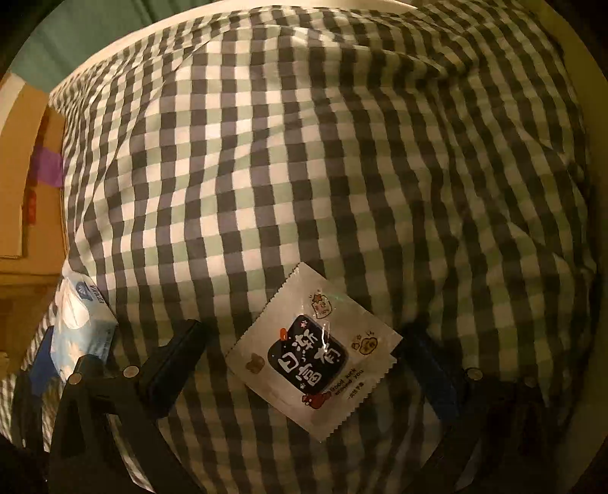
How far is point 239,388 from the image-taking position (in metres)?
0.097

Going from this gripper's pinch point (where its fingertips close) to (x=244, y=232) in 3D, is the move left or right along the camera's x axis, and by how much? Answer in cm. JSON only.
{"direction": "left", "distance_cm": 2.9}

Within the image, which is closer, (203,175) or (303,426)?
(303,426)

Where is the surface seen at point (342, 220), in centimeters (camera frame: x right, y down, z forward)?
(1.8, -1.6, 10.7)

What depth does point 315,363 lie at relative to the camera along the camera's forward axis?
9.5cm

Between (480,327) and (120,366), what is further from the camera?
(120,366)

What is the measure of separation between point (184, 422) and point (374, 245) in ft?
0.461

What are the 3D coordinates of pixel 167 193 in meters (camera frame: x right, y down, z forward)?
(-0.075, -0.033, 0.111)

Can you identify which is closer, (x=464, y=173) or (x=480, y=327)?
(x=480, y=327)

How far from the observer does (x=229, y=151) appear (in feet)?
0.374

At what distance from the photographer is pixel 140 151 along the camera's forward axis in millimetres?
94

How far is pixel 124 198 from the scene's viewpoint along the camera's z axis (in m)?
0.101

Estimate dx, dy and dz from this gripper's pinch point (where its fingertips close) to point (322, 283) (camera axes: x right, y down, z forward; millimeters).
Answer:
(7, -24, -27)

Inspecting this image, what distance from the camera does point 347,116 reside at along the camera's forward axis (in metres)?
0.111

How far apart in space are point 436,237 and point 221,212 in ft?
0.346

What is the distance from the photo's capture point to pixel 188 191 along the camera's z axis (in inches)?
4.36

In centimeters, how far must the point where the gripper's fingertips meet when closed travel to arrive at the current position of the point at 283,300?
3.3

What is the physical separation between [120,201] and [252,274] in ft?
0.292

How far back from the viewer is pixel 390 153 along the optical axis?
0.109 meters

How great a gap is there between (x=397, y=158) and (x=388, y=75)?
0.059 meters

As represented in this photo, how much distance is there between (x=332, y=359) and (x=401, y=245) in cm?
6.0

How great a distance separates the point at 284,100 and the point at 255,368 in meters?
0.144

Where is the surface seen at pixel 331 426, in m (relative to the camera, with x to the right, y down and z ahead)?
(0.013, 0.082, 0.089)

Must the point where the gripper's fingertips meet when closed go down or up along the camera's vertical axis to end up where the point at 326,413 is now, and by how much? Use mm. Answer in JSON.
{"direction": "down", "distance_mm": 37}

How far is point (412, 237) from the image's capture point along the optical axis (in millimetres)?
102
